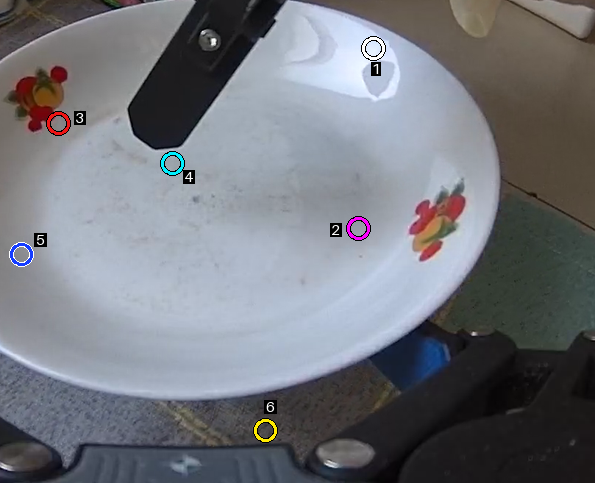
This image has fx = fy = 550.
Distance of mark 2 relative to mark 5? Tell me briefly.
As the crow flies, mark 5 to mark 2 is 3.9 in.
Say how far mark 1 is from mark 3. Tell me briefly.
The Euclidean distance from mark 1 to mark 3 measures 4.6 in.
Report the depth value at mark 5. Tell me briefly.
Along the camera's viewing axis, mark 5 is 5.5 in out.
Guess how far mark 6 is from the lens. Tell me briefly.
The camera sees mark 6 at a depth of 7.5 in.
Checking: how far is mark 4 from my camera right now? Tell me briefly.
Looking through the camera, mark 4 is about 7.1 in away.
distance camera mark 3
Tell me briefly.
Seen from the camera, mark 3 lies at a depth of 7.1 in.
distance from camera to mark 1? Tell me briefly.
Mark 1 has a depth from the camera of 7.3 in.
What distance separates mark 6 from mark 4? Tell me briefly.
The estimated distance from mark 4 to mark 6 is 3.9 in.
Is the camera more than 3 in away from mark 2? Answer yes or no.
yes
